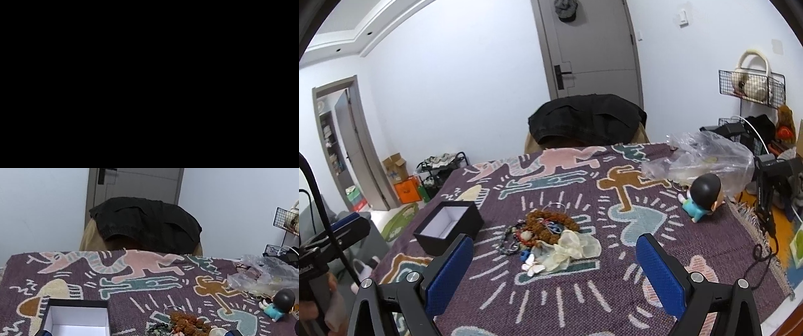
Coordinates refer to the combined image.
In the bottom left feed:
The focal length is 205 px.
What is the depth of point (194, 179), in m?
1.626
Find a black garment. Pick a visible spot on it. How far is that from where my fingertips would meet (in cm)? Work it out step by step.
Where the fingertips would meet: at (136, 324), depth ≈ 13.1 cm
Black garment: at (145, 225), depth ≈ 83.0 cm
Ahead = object depth - fingertip depth = 83.0 - 13.1 = 69.9 cm
Right of the fingertips ≈ 3.5 cm
Down from the fingertips ≈ -22.5 cm
Straight-line distance = √(ahead² + right² + down²) = √(69.9² + 3.5² + (-22.5)²) = 73.5 cm
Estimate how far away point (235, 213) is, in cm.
120.9
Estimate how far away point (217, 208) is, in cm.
138.6
